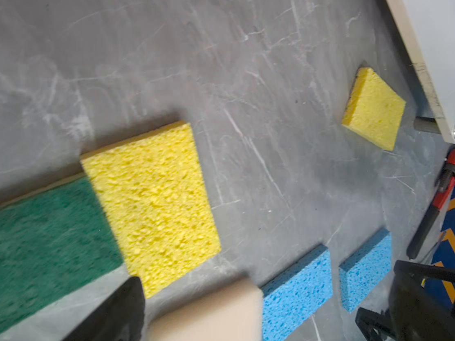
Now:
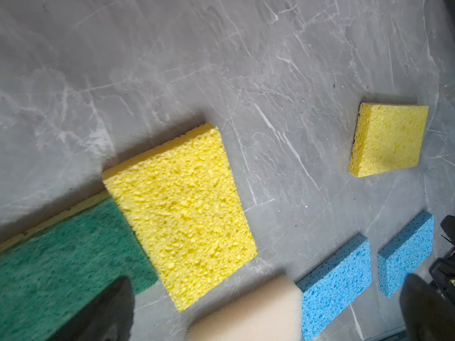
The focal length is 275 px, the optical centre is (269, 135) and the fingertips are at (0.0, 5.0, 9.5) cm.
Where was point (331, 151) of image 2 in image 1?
[294, 160]
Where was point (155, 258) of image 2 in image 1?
[122, 242]
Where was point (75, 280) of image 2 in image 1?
[44, 253]
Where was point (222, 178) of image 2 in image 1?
[191, 170]
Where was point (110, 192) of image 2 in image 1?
[86, 171]
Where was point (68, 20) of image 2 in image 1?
[65, 20]
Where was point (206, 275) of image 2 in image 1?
[170, 265]
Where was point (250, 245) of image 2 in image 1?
[214, 240]
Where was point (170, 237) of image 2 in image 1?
[138, 223]
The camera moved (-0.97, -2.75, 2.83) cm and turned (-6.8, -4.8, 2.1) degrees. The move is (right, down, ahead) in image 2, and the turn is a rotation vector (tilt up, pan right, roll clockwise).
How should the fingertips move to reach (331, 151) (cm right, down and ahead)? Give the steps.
Match in image 1: (294, 160)
Lens distortion: small
Without the rotation = (294, 160) rotated by (6.8, 4.8, -2.1) degrees = (318, 126)
Disparity in y = 126 - 151 = -25 px
Pixels from centre = 126 - 135 = -9 px
Depth = (focal length × move down - pixels from centre × move ahead) / disparity = (275 × (-2.75) - (-9) × 2.83) / (-25) = (-756.25 - (-25.47)) / (-25) = -730.78 / (-25) = 29.2 cm
Right of the camera = (x - centre x) × depth / focal length = (331 - 269) × 29.2 / 275 = 6.6 cm
Down from the camera = (y - centre y) × depth / focal length = (151 - 135) × 29.2 / 275 = 1.7 cm
From the fingertips = (right, down, depth) - fingertips = (6.6, 1.7, 29.2) - (0.0, 5.0, 9.5) = (6.6, -3.3, 19.7) cm
If I closed now, would that point be between the fingertips? no
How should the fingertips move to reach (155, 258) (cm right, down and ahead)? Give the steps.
Match in image 1: (122, 242)
Lens distortion: small
Without the rotation = (122, 242) rotated by (6.8, 4.8, -2.1) degrees = (158, 207)
Disparity in y = 207 - 258 = -51 px
Pixels from centre = 207 - 135 = 72 px
Depth = (focal length × move down - pixels from centre × move ahead) / disparity = (275 × (-2.75) - 72 × 2.83) / (-51) = (-756.25 - 203.76) / (-51) = -960.01 / (-51) = 18.8 cm
Right of the camera ≈ -7.8 cm
Down from the camera ≈ 7.9 cm
From the fingertips = (right, down, depth) - fingertips = (-7.8, 7.9, 18.8) - (0.0, 5.0, 9.5) = (-7.8, 2.9, 9.3) cm
If I closed now, would that point be between the fingertips? no
